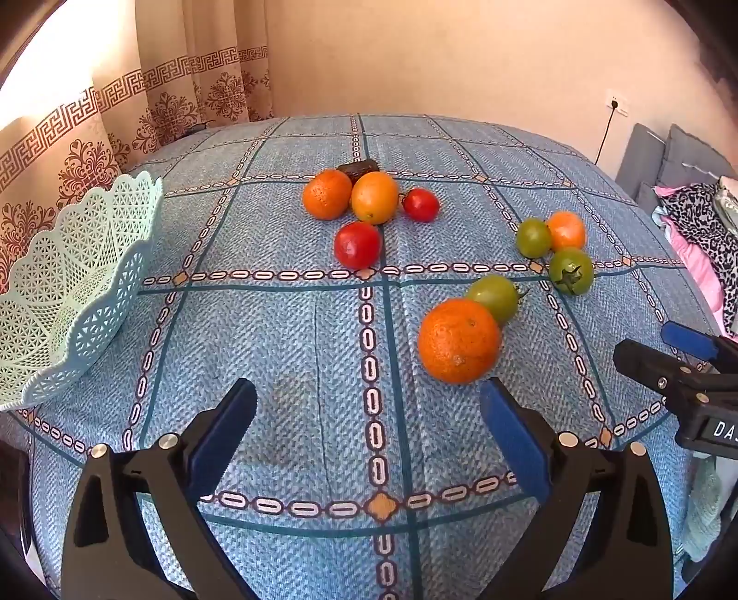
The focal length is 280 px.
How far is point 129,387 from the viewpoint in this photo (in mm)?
112

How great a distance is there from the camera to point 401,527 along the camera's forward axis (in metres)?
0.086

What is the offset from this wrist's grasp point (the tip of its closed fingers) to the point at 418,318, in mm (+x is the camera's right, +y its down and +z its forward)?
(28, -27, 20)

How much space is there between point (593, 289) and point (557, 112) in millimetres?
1194

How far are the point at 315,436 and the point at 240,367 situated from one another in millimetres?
52

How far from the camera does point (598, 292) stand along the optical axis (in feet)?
0.533

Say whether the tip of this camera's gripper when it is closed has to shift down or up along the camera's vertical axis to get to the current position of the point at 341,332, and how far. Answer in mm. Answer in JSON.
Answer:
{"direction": "up", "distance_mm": 20}

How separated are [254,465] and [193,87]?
2.225 feet

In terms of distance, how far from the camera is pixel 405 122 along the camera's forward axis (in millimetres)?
382

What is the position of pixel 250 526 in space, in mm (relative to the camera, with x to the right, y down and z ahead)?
(-48, 92, 83)

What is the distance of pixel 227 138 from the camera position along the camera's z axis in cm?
32.9

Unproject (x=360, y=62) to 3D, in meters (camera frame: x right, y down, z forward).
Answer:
(-0.019, -0.853, 0.738)

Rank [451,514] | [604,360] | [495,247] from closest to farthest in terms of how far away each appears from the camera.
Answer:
[451,514]
[604,360]
[495,247]

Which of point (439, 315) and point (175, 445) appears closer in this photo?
point (175, 445)

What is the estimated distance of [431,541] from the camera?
82 mm

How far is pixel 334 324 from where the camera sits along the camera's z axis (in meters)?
0.147

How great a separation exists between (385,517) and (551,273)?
6.95 inches

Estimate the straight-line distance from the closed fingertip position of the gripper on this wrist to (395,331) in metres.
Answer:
0.029

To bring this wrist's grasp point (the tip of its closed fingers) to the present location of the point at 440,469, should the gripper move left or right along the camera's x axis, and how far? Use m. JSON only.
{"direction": "right", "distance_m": 0.032}

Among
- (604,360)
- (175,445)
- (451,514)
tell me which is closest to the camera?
(175,445)

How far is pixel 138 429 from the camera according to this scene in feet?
0.323

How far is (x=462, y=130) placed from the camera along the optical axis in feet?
1.207

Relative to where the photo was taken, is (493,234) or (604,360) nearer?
(604,360)

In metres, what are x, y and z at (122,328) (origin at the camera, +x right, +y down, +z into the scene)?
(-0.159, 0.017, 0.134)

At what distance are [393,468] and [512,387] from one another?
7.1cm

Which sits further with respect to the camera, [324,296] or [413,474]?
[324,296]

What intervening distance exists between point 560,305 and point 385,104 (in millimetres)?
1030
